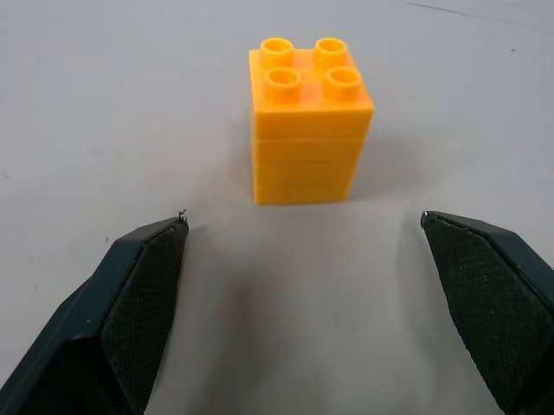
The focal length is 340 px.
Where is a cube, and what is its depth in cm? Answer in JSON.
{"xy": [309, 129], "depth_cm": 8.8}
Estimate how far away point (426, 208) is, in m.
0.112
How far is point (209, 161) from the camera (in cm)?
12.0
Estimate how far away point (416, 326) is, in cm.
9.0
